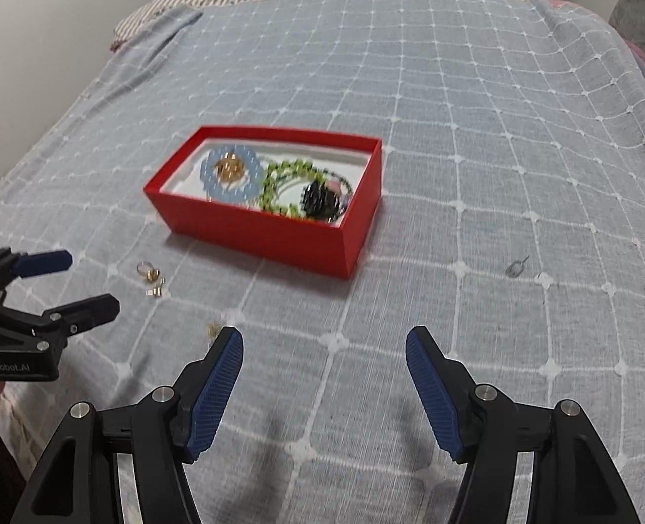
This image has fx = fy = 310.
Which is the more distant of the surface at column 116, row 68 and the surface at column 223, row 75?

the surface at column 116, row 68

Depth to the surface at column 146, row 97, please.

about 0.536m

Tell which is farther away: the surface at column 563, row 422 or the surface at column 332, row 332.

the surface at column 332, row 332

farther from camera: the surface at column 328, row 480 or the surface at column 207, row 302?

the surface at column 207, row 302

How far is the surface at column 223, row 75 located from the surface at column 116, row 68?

about 0.505m

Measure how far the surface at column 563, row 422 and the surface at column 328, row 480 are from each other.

about 0.132m

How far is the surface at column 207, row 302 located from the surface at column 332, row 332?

about 0.099m

